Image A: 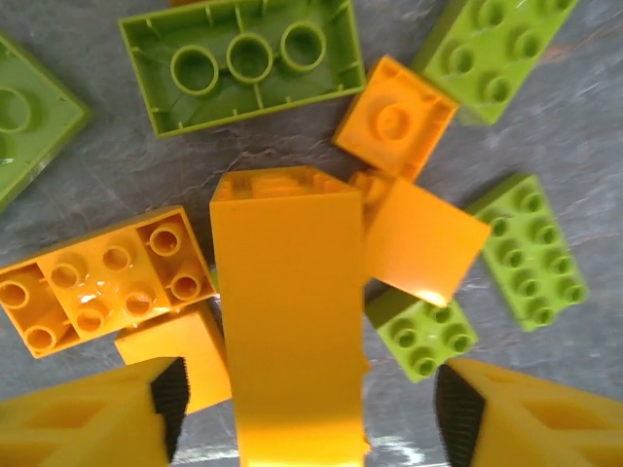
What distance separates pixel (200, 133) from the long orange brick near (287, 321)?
~3.1 inches.

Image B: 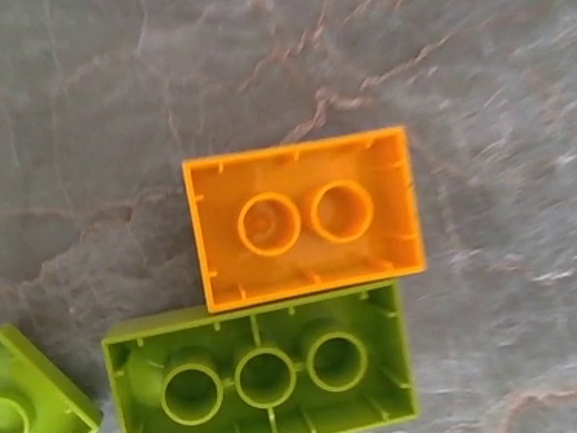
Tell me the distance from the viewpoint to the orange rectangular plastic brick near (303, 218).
~5.2 inches.

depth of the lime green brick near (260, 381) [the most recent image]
~5.3 inches.

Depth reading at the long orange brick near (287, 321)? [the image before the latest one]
~3.3 inches.

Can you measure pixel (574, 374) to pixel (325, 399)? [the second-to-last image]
~6.5 inches.

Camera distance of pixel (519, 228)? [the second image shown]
~6.3 inches.

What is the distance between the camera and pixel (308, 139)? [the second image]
~5.9 inches.

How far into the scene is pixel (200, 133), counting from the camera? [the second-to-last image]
~5.2 inches.

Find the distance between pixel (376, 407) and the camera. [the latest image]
~5.3 inches.

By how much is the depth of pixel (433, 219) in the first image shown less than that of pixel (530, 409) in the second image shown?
1.6 inches.

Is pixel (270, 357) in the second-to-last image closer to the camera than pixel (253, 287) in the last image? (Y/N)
Y.

